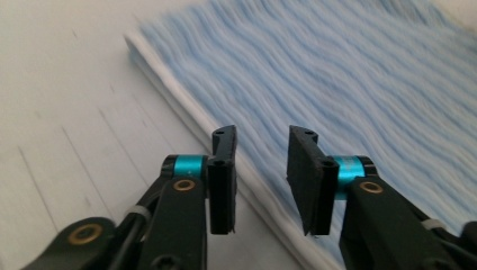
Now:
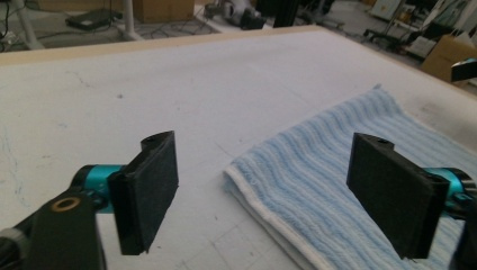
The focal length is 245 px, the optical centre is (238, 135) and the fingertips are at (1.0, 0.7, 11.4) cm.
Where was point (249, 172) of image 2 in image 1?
[154, 34]
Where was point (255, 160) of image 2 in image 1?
[165, 24]
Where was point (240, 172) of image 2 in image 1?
[141, 33]
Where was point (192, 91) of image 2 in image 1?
out of view
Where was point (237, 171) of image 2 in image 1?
[138, 32]
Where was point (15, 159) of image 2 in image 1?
out of view
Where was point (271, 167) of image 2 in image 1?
[187, 33]
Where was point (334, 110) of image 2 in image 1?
out of view
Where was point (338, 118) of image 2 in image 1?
out of view
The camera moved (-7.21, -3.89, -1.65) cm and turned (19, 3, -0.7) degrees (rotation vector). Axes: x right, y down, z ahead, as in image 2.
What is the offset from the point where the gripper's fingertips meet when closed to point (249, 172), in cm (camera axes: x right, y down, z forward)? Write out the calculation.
Match in image 1: (154, 34)
Lens distortion: small
Corrected for the turn = (154, 34) rotated by (-19, -3, 0.7) degrees = (147, 118)
Disparity in x = 147 − 249 = -102 px
Pixels from centre = 147 − 238 = -91 px
Depth = (focal length × move right − pixels from centre × move ahead) ÷ disparity = (245 × (-7.21) − (-91) × (-1.65)) ÷ (-102) = (-1766.45 − 150.15) ÷ (-102) = -1916.6 ÷ (-102) = 18.8 cm
Right of the camera = (x − centre x) × depth ÷ focal length = (249 − 238) × 18.8 ÷ 245 = 0.8 cm
Down from the camera = (y − centre y) × depth ÷ focal length = (172 − 135) × 18.8 ÷ 245 = 2.8 cm
Offset = (right, down, depth) − fingertips = (0.8, 2.8, 18.8) − (1.0, 0.7, 11.4) = (-0.2, 2.1, 7.4) cm
Between the fingers? no
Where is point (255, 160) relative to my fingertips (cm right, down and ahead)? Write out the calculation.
Match in image 1: (165, 24)
Lens distortion: small
Corrected for the turn = (165, 24) rotated by (-19, -3, 0.7) degrees = (159, 110)
Disparity in x = 159 − 255 = -96 px
Pixels from centre = 159 − 238 = -79 px
Depth = (focal length × move right − pixels from centre × move ahead) ÷ disparity = (245 × (-7.21) − (-79) × (-1.65)) ÷ (-96) = (-1766.45 − 130.35) ÷ (-96) = -1896.8 ÷ (-96) = 19.8 cm
Right of the camera = (x − centre x) × depth ÷ focal length = (255 − 238) × 19.8 ÷ 245 = 1.4 cm
Down from the camera = (y − centre y) × depth ÷ focal length = (160 − 135) × 19.8 ÷ 245 = 2.0 cm
Offset = (right, down, depth) − fingertips = (1.4, 2.0, 19.8) − (1.0, 0.7, 11.4) = (0.4, 1.3, 8.4) cm
Between the fingers? no
